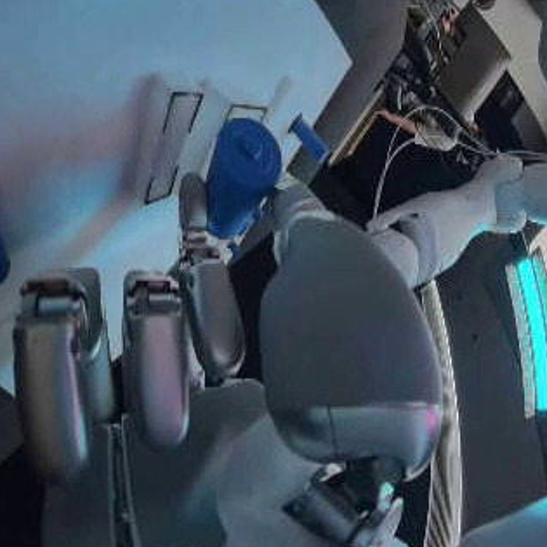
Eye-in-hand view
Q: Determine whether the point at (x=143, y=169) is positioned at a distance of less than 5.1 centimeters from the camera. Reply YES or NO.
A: NO.
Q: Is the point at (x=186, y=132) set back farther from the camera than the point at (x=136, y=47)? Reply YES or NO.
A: YES.
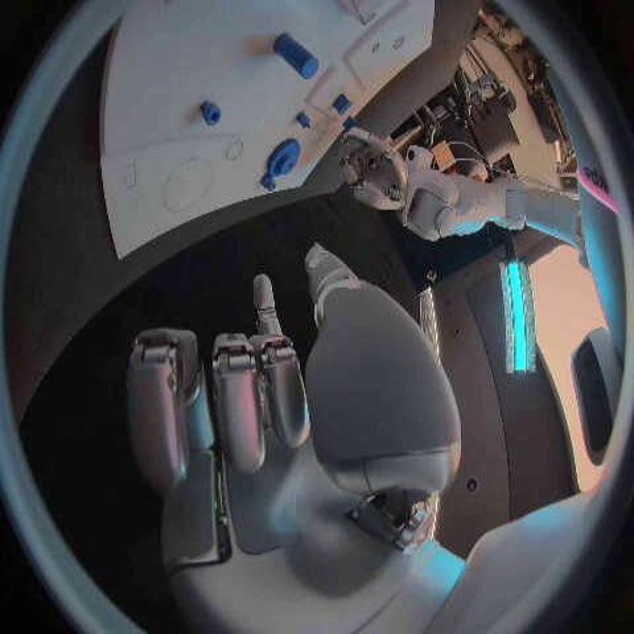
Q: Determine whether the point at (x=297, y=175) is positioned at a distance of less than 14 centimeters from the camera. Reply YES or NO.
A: NO.
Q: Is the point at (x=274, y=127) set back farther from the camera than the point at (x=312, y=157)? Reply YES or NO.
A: NO.
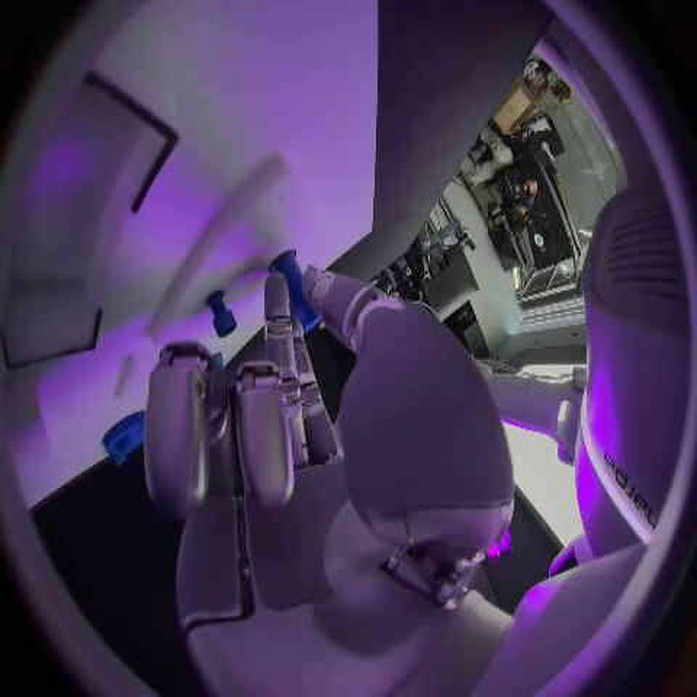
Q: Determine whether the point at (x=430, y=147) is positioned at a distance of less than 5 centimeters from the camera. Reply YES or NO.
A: NO.
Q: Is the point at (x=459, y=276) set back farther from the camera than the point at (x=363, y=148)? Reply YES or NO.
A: YES.
